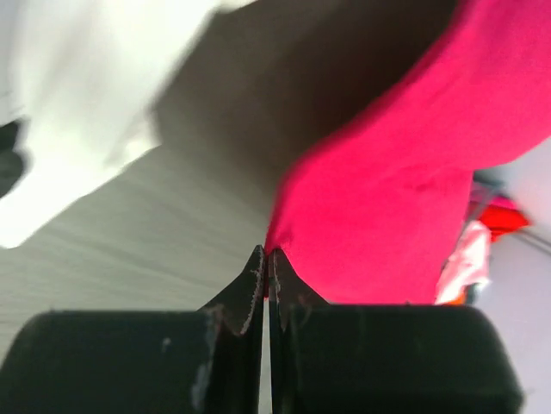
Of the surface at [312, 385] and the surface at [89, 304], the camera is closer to the surface at [312, 385].
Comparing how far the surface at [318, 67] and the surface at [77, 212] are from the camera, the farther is the surface at [318, 67].
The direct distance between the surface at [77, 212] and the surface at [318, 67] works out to 21.6 cm.
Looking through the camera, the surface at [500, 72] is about 23.6 cm away.
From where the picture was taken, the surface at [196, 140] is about 24.3 cm away.
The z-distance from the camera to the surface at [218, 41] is 21.5 cm.
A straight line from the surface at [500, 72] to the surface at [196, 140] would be 22.1 cm long.
